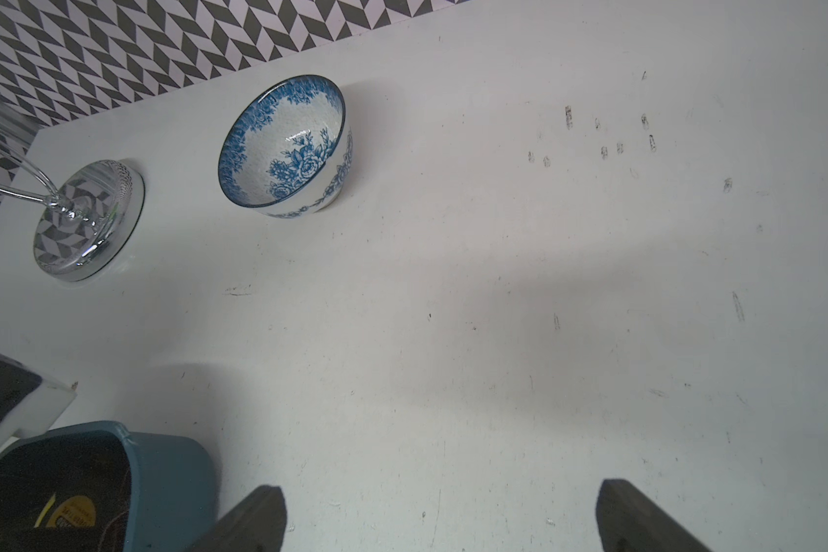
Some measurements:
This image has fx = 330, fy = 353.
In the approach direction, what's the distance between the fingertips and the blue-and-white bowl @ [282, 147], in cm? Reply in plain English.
27.9 cm or so.
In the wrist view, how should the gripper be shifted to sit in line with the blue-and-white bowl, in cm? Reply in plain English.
Adjust 13.6 cm left and 7.6 cm up.
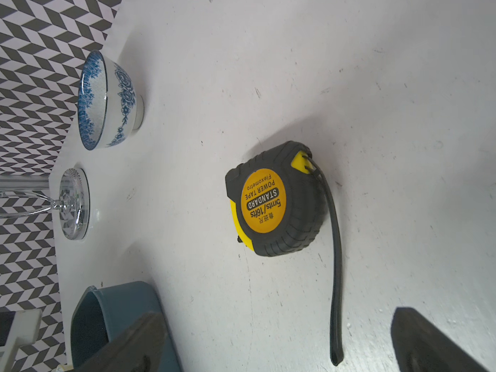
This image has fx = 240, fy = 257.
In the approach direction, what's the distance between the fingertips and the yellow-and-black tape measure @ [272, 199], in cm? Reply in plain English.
7.2 cm or so.
